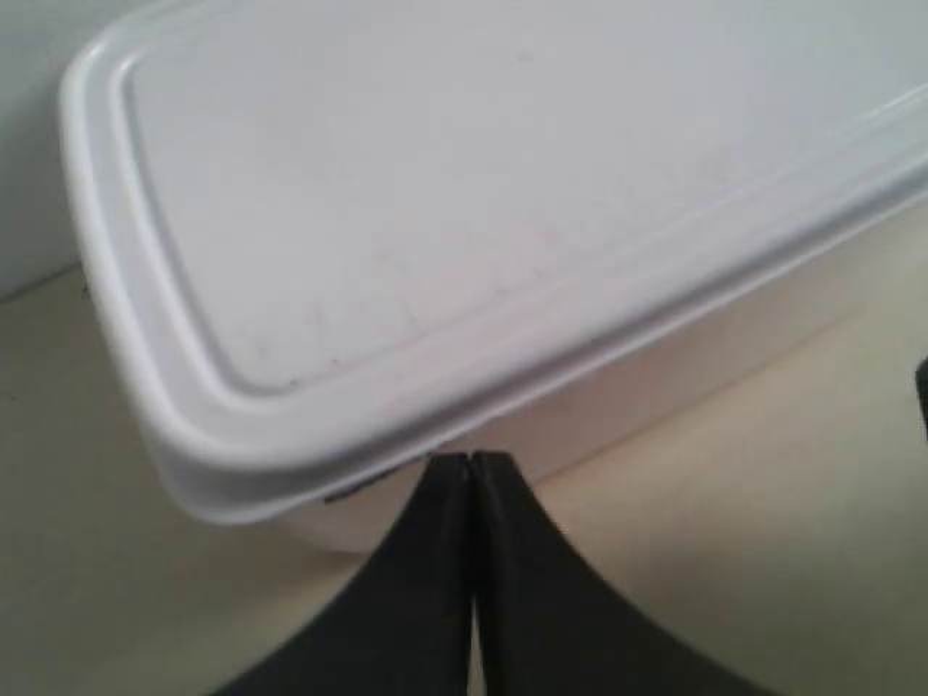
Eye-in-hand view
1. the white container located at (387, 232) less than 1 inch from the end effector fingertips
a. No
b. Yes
a.
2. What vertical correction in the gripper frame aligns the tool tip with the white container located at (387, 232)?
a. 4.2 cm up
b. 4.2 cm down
a.
